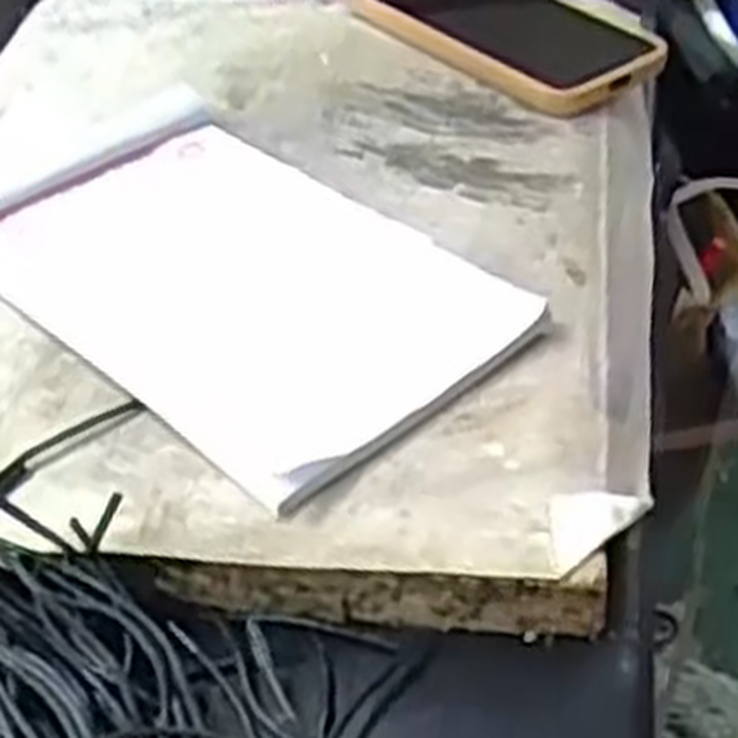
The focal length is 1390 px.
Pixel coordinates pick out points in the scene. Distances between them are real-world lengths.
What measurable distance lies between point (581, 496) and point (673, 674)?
2.812 feet

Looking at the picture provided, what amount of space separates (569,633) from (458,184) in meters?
0.222

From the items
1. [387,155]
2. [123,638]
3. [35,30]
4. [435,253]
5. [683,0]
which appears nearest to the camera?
[123,638]

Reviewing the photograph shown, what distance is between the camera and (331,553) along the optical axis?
16.66 inches

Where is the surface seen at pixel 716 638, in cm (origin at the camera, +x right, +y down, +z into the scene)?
(31.9, 24.7, 128.9)

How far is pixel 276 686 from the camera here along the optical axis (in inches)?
16.15

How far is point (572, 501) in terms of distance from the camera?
434mm

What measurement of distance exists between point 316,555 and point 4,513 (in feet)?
0.304

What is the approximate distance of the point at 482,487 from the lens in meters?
0.439

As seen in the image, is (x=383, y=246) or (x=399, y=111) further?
(x=399, y=111)

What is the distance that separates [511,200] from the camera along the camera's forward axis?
565 mm

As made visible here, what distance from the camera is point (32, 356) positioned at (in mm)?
501

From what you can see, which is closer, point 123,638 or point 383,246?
point 123,638

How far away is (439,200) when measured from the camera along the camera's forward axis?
0.570 metres

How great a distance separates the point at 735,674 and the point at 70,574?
38.18 inches

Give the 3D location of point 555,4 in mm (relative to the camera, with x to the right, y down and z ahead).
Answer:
(95, -185, 694)

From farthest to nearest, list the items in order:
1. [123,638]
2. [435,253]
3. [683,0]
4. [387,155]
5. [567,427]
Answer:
[683,0] → [387,155] → [435,253] → [567,427] → [123,638]

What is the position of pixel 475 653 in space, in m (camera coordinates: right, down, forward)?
(0.032, 0.085, 0.425)

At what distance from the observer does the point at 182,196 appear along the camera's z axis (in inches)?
23.29

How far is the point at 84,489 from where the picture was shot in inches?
17.66

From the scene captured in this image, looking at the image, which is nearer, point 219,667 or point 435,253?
point 219,667

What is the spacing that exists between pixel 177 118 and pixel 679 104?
32.5 cm

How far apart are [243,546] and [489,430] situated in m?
0.091
